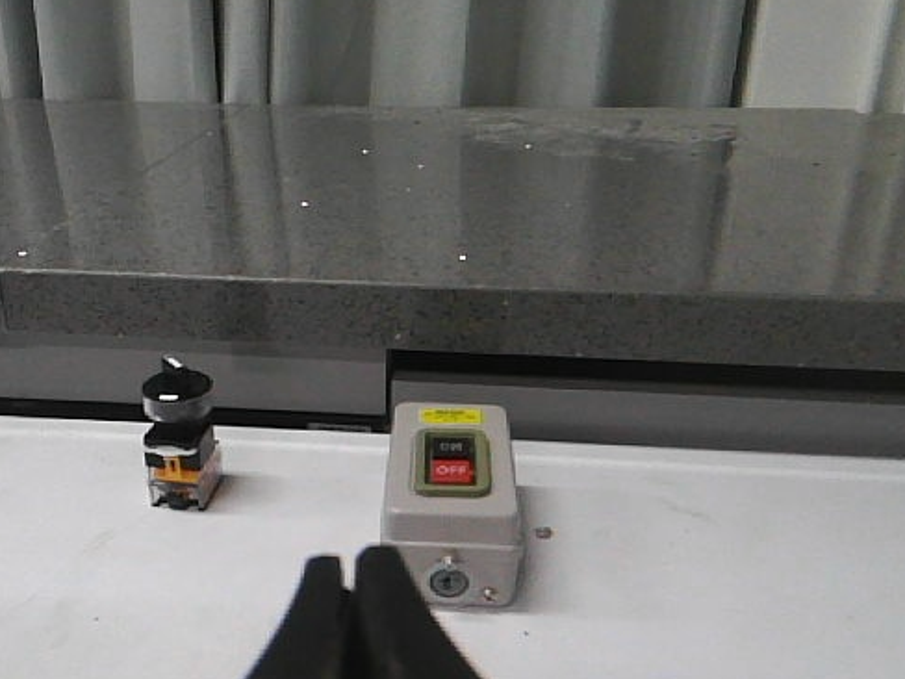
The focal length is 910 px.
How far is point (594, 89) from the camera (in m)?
1.054
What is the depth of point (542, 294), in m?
0.486
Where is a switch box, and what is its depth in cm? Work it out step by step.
Position in the image: (451, 505)
Edge pixels: (384, 504), (518, 504)
Apparent size = 518 - 384 = 134 px
Actual size: about 5.6 cm
Distance from the camera = focal length * actual size / apparent size = 910 * 5.6 / 134 = 38.0 cm
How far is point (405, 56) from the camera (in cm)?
109.2
